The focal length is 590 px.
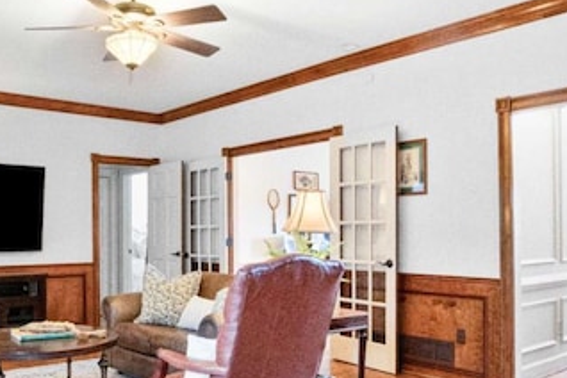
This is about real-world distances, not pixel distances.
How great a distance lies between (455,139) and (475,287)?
1120mm

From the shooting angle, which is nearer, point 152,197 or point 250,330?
point 250,330

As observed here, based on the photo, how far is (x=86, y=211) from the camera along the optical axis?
6.63m

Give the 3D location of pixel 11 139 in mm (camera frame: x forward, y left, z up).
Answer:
(6107, 2944, 536)

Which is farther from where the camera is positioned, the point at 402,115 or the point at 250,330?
the point at 402,115

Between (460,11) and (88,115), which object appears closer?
(460,11)

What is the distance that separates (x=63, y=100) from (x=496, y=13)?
14.6ft

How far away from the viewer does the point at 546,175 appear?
5140mm

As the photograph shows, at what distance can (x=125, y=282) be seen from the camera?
8225 millimetres

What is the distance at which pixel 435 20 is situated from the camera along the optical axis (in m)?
4.57

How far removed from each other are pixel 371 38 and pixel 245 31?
3.38 ft

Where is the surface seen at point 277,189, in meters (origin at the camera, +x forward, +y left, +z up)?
(8.23, 0.11, -0.03)

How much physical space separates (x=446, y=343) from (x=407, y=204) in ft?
3.74

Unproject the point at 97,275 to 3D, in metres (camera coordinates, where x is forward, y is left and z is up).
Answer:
(6.58, 2.17, -1.01)

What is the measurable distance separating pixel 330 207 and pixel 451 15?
183cm

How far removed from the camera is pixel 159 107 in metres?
7.07

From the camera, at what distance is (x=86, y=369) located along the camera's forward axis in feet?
15.2

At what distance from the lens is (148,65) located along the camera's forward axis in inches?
209

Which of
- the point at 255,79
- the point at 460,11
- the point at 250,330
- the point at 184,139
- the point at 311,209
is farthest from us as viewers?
the point at 184,139

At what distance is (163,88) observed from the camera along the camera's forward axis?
20.2 feet

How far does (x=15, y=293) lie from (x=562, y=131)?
17.2ft

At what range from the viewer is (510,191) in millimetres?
4395

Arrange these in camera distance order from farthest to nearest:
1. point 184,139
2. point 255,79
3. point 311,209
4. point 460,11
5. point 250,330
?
point 184,139 > point 255,79 > point 460,11 > point 311,209 > point 250,330
